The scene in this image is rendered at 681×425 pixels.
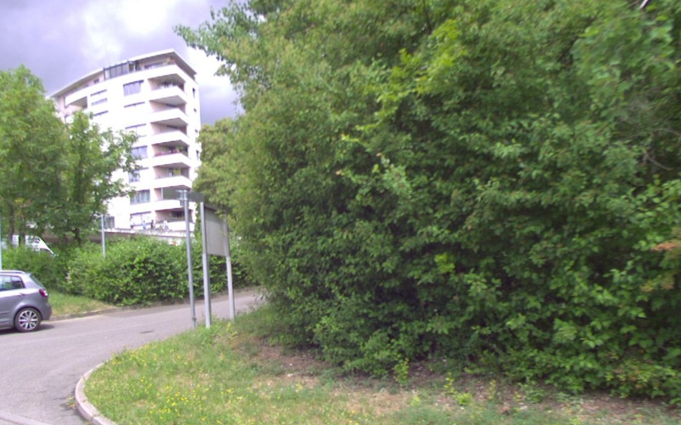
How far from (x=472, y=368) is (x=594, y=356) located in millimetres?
1115

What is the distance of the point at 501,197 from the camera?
17.6 ft

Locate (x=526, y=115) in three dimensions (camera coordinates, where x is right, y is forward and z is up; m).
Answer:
(1.49, 5.57, 0.75)

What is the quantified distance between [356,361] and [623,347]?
2.58 meters

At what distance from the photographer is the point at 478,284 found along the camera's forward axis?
19.4 feet

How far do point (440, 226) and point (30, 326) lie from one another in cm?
1269

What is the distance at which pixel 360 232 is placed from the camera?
20.6ft

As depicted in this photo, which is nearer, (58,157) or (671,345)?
(671,345)

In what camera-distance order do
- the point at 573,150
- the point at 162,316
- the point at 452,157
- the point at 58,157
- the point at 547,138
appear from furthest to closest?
the point at 58,157 → the point at 162,316 → the point at 452,157 → the point at 547,138 → the point at 573,150

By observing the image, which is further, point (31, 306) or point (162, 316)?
point (162, 316)

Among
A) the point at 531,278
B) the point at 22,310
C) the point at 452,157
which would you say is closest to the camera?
the point at 452,157

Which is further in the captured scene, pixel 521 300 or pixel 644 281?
pixel 521 300

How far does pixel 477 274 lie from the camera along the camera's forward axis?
237 inches

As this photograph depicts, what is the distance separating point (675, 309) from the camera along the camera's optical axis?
557 centimetres

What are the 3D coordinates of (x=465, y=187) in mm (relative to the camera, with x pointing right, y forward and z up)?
(1061, 5749, 201)

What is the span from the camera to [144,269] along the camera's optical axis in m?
19.8

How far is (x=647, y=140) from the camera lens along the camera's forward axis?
5667 mm

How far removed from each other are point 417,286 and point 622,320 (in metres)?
1.93

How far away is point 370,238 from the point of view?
20.2 feet

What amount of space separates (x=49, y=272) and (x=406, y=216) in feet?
62.2

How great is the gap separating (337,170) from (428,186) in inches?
37.0

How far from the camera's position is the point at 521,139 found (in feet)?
18.2

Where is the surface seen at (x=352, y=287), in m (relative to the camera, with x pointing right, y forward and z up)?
(0.11, 6.73, -0.78)
